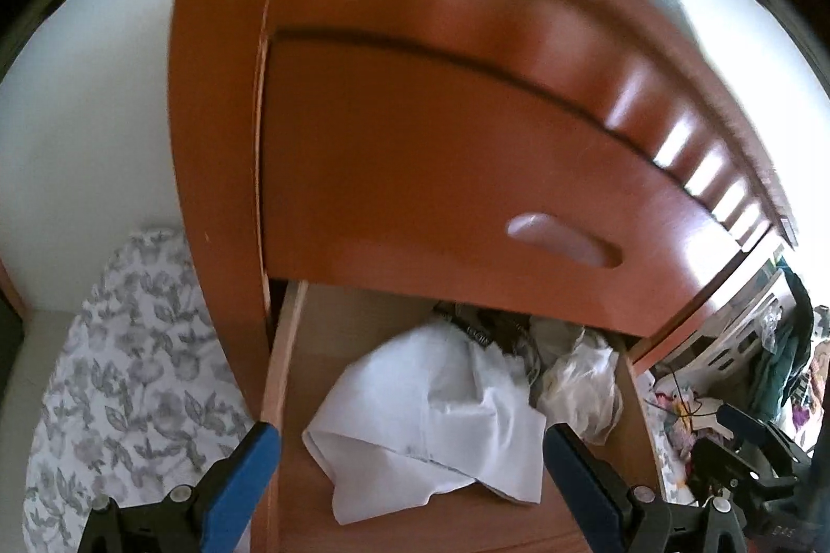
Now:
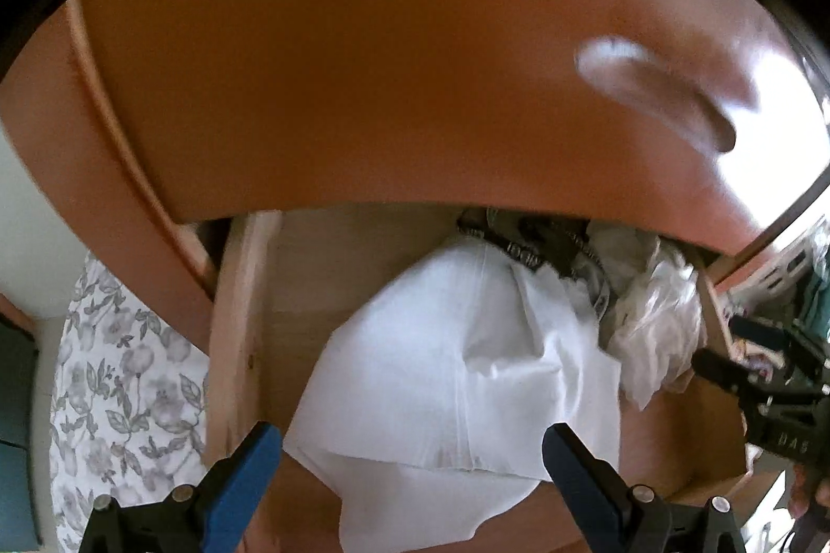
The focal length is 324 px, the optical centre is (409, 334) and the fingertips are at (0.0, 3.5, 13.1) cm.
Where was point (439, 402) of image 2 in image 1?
[410, 418]
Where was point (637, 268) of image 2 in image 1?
[563, 348]
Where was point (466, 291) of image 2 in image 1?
[434, 355]
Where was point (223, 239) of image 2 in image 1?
[282, 295]
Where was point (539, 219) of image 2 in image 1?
[491, 312]
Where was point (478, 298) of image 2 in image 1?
[442, 360]
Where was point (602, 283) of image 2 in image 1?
[536, 359]
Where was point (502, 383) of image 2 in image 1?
[452, 418]
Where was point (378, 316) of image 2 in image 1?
[375, 361]
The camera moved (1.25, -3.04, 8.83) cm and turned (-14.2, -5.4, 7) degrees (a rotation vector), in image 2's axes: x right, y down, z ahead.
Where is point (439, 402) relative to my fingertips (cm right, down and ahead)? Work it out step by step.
Match in image 1: (410, 418)
Lens distortion: small
Without the rotation = (410, 418) rotated by (14.2, 5.4, -7) degrees = (445, 334)
Disparity in y = 334 - 402 = -68 px
Pixels from centre = 334 - 334 = 0 px
Depth = (focal length × move down - pixels from centre × move ahead) / disparity = (324 × (-3.04) - 0 × 8.83) / (-68) = (-984.96 - 0) / (-68) = -984.96 / (-68) = 14.5 cm
Right of the camera = (x - centre x) × depth / focal length = (439 - 409) × 14.5 / 324 = 1.3 cm
Down from the camera = (y - centre y) × depth / focal length = (402 - 334) × 14.5 / 324 = 3.0 cm
From the fingertips = (right, down, depth) - fingertips = (1.3, 3.0, 14.5) - (0.0, 3.5, 13.1) = (1.3, -0.5, 1.4) cm
Between the fingers? maybe
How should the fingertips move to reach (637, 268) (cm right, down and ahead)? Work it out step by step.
Match in image 1: (563, 348)
Lens distortion: too large to triangulate
Depth ≈ 19.8 cm
Right of the camera ≈ 17.3 cm
Down from the camera ≈ -5.1 cm
From the fingertips = (right, down, depth) - fingertips = (17.3, -5.1, 19.8) - (0.0, 3.5, 13.1) = (17.3, -8.6, 6.7) cm
Between the fingers? no
